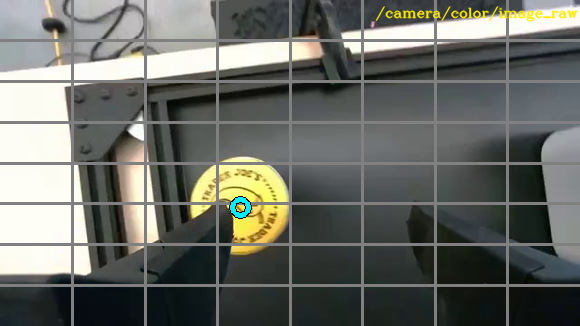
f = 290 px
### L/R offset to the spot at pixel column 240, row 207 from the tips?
Close to 3.5 cm to the left.

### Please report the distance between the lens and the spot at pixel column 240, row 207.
Estimated at 14.2 cm.

